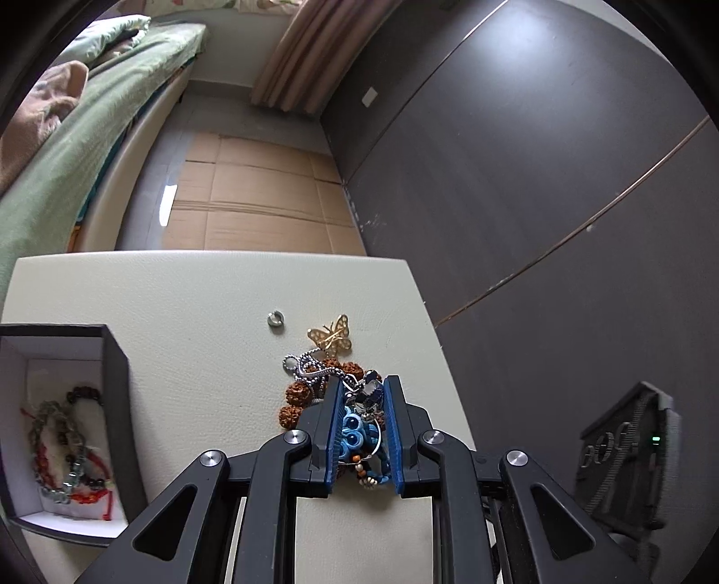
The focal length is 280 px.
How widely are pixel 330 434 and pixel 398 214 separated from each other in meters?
0.859

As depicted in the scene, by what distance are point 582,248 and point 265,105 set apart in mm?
1603

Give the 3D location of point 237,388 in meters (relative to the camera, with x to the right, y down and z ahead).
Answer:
(-0.087, 0.054, 0.177)

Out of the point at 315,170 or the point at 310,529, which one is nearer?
the point at 310,529

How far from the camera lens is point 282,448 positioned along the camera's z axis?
0.241 ft

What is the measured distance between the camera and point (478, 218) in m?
0.617

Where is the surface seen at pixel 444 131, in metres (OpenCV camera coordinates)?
(0.247, -0.539, 0.672)

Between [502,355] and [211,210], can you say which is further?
[211,210]

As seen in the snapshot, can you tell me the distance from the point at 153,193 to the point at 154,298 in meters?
0.790

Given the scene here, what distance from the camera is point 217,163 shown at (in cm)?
83.4

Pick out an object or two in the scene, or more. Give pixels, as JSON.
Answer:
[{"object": "silver chain", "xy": [315, 371]}]

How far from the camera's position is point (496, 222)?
1.890 feet

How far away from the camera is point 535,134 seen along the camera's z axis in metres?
0.453

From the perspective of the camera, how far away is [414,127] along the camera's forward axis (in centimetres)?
76.8

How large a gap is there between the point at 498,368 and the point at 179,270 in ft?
2.082

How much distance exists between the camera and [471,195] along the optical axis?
2.061 ft

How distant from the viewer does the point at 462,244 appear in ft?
2.177

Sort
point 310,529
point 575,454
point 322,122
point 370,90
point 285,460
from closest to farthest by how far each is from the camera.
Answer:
point 285,460 < point 310,529 < point 575,454 < point 370,90 < point 322,122
